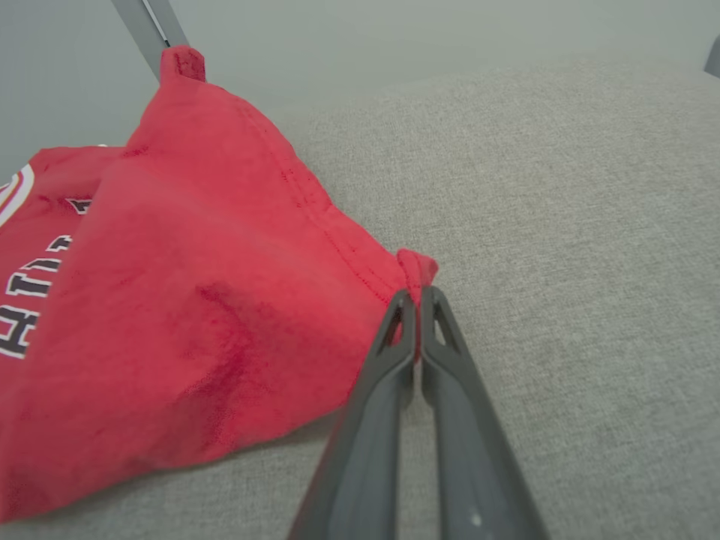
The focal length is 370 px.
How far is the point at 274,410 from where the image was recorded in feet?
0.42

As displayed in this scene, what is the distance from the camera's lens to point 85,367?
13.6cm

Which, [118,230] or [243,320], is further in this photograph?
[118,230]

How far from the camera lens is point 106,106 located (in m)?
0.66

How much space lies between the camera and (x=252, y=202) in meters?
0.18

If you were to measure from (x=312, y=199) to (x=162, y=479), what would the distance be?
5.00 inches

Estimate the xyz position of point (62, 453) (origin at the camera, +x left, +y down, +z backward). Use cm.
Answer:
(9.6, 5.9, -12.6)

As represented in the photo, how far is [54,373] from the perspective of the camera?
0.14m

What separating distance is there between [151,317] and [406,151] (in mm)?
171

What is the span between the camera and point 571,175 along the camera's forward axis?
7.50 inches

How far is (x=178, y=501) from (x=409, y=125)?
0.25 m

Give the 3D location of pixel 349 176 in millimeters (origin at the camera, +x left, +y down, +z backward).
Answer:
(6, -58, -229)

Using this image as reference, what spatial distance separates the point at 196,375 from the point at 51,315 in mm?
62

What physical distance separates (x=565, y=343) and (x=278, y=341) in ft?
0.34

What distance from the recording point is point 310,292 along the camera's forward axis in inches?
5.25

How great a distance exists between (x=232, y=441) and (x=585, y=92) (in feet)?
1.03

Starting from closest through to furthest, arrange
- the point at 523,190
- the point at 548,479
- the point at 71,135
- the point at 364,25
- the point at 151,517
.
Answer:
the point at 548,479
the point at 151,517
the point at 523,190
the point at 364,25
the point at 71,135

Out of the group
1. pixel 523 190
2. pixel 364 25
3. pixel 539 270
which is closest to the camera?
pixel 539 270

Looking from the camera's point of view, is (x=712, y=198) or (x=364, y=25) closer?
(x=712, y=198)

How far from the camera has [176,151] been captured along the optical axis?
20.1cm

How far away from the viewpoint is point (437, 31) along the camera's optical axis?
58.7cm

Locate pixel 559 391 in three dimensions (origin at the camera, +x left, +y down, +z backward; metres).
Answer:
(-0.068, 0.042, -0.119)

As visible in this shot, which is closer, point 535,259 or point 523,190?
point 535,259
